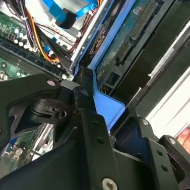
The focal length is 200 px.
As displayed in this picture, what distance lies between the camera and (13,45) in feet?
1.113

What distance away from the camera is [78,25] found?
1.151ft

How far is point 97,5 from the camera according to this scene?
0.832ft

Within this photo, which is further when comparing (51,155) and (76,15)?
(76,15)

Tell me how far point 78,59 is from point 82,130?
0.502ft

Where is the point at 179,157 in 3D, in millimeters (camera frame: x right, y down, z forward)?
(45, 33, 107)

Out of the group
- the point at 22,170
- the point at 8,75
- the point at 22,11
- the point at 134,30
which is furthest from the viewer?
the point at 8,75

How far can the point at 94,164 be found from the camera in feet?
0.217

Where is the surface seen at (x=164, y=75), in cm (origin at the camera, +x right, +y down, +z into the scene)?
(7.1, -1.9, 20.6)

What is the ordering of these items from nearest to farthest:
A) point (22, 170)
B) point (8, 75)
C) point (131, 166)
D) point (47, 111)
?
point (22, 170) < point (131, 166) < point (47, 111) < point (8, 75)

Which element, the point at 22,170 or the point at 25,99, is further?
the point at 25,99

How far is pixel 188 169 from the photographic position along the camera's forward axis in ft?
0.329

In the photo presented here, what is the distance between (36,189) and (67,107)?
5.9 centimetres

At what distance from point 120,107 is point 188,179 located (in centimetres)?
5.7

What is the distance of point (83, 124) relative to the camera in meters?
0.084

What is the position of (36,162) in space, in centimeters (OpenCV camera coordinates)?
(-2.0, 2.3, 6.6)

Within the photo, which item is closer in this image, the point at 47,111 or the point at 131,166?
the point at 131,166

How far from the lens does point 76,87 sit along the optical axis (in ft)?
0.405

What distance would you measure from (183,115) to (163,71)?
269 millimetres

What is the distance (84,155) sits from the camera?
0.231ft

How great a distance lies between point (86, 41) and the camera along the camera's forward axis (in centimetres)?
21.7

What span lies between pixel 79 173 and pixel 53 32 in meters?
0.266
